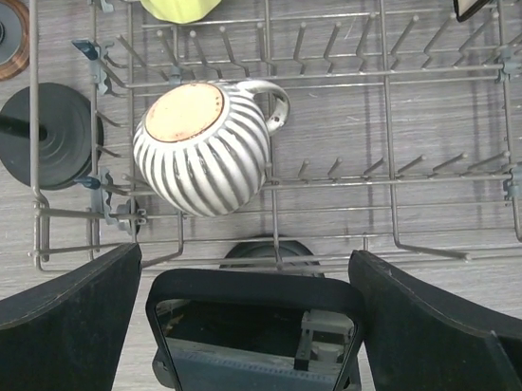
**Question:** Trimming the image upward from its lower edge, which of the phone or the striped mug is the first to be trimmed off?
**Answer:** the phone

**Question:** To move the dish rack at (391, 158) toward the frame edge it is already nearest, should the wrist yaw right or left?
**Answer:** left

**Question:** Ranked by vertical place in the image, with rank 1 nearest the top edge, which of the phone or the striped mug has the lower-numbered rank?
**Answer:** the striped mug

